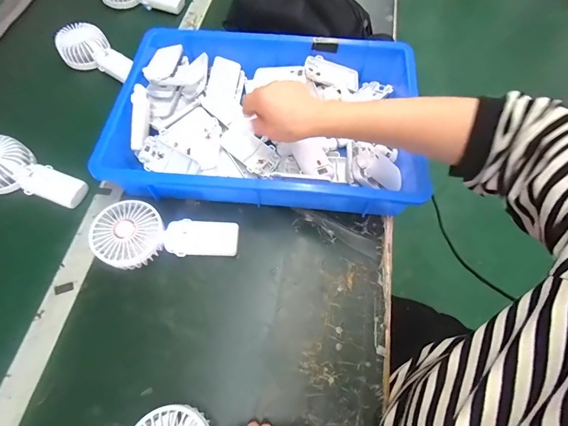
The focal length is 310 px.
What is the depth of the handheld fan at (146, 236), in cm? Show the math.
Edge pixels: (88, 234), (238, 234)
Physical size ~ 19.5 cm
Size in pixels = 238 - 88 = 150 px
Depth = focal length * physical size / size in pixels = 310 * 19.5 / 150 = 40.3 cm
